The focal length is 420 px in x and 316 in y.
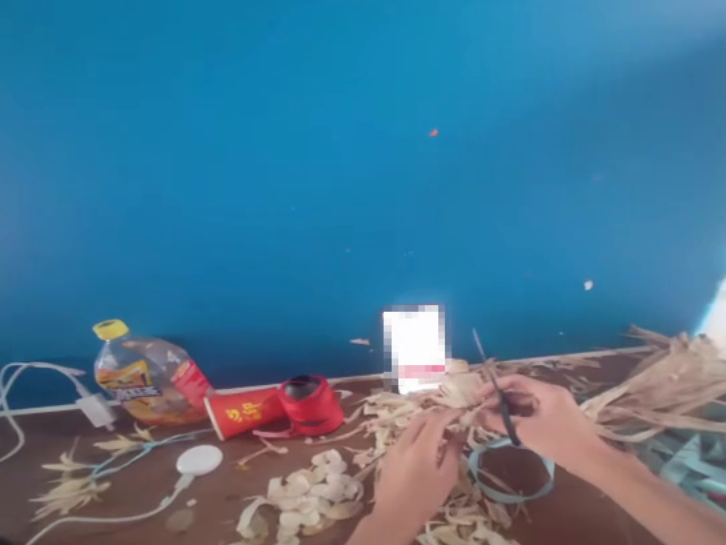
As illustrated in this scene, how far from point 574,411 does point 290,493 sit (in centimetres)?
30.8

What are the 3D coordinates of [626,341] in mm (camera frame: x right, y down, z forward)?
(380, 131, 556)

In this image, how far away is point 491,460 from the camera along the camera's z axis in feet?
1.32

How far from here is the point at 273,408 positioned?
0.51m

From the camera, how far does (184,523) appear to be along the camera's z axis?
0.38 m

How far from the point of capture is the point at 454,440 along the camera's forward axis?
14.44 inches

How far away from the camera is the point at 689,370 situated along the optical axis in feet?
1.34

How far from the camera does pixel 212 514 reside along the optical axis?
1.284ft

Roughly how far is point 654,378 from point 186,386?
21.71 inches

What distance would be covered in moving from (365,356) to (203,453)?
259 millimetres

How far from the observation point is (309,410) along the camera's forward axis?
0.47 m

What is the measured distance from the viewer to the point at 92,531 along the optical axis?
1.255ft

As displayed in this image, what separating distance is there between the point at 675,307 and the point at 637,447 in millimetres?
272

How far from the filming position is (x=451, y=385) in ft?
1.67

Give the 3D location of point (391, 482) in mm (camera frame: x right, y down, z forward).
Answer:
(23, 248, 328)

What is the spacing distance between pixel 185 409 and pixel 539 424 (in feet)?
1.47

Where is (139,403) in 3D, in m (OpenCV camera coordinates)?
(-0.284, 0.223, 0.522)
